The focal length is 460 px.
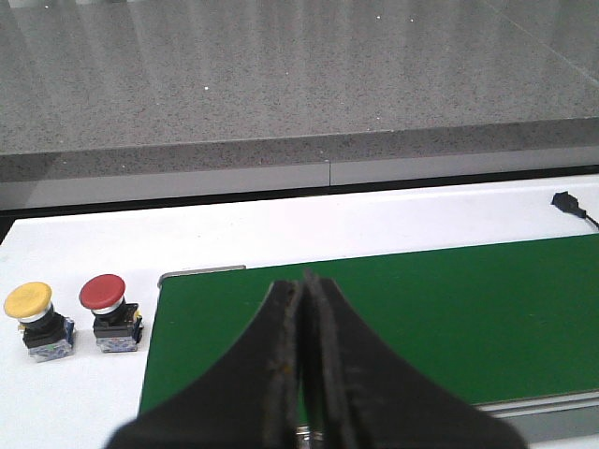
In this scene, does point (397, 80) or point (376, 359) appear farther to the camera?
point (397, 80)

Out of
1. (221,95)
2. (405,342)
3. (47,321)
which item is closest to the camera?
(405,342)

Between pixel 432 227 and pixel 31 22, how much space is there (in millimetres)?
897

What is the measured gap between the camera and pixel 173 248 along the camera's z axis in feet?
1.813

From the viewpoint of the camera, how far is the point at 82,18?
0.951 m

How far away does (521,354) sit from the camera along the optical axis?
0.347m

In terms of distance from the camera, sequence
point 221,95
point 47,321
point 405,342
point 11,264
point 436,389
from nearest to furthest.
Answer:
1. point 436,389
2. point 405,342
3. point 47,321
4. point 11,264
5. point 221,95

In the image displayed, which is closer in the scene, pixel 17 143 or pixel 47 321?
pixel 47 321

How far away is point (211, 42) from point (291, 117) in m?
0.318

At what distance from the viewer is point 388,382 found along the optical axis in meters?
0.061

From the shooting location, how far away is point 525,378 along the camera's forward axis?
0.332 metres

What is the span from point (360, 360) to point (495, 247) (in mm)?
409

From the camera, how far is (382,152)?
584mm

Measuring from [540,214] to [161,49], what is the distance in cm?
64.7

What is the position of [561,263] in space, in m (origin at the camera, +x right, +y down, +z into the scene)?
(0.235, 0.054, 0.417)

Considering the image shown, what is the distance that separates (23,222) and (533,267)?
0.597 m

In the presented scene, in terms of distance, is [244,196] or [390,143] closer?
[390,143]

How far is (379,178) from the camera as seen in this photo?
621 millimetres

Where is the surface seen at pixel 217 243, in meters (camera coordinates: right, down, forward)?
(-0.100, 0.048, 0.556)

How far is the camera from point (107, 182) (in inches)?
23.24

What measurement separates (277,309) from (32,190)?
604 millimetres

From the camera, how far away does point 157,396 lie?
335 mm

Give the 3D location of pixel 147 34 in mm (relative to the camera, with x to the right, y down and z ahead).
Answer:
(-285, -316, 861)
